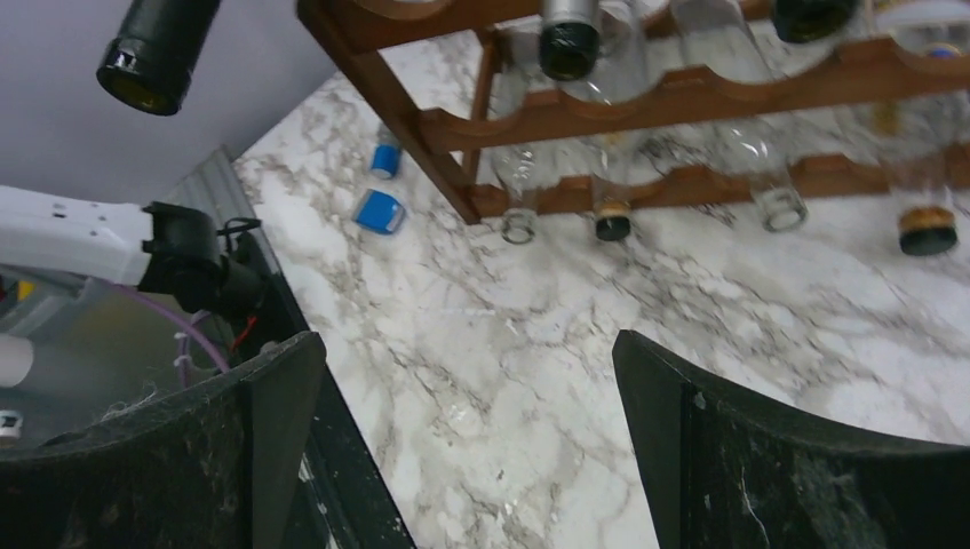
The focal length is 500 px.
- How far should you strafe to line up with the wine bottle @ <819, 23>?
- 13.2 cm right
- How far should you strafe to line up with the rack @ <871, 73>?
- 22.8 cm right
- Tell me the along-axis distance from the gripper's tips to the rack.
- 19.1 cm
- How far does the hand have to reach forward to get level with the wine bottle @ <819, 23>?
- 11.3 cm
